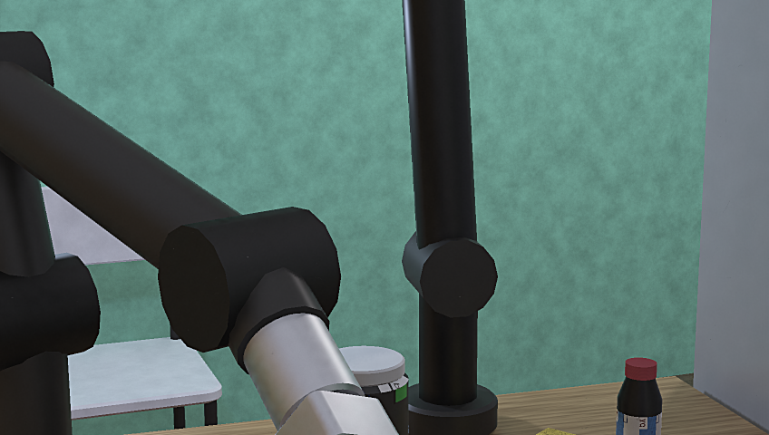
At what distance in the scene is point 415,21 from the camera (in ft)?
4.008

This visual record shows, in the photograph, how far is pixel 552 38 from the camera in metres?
3.702

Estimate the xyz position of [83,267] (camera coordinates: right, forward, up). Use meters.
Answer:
(-0.276, 1.127, -0.046)

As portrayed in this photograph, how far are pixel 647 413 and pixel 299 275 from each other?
43.2 centimetres

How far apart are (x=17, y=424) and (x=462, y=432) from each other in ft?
1.474

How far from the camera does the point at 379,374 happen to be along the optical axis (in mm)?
1109

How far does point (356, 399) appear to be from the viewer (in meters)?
0.831

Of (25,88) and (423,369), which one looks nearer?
(25,88)

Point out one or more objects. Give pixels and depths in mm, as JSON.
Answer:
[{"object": "bottle", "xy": [639, 400], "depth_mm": 1165}]

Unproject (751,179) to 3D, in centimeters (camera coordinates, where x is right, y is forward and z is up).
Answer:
(40.9, 136.9, 4.2)

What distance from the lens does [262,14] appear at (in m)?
3.381

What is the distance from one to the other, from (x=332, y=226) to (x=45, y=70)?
2.458 meters

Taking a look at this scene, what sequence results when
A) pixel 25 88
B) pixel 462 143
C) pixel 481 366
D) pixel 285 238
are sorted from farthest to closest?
1. pixel 481 366
2. pixel 462 143
3. pixel 25 88
4. pixel 285 238

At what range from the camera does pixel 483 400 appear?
1.315 m

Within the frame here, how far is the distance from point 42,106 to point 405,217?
2631 millimetres

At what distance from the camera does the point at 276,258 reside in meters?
0.895

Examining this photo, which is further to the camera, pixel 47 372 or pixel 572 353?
pixel 572 353

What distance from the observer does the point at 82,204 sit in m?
0.998
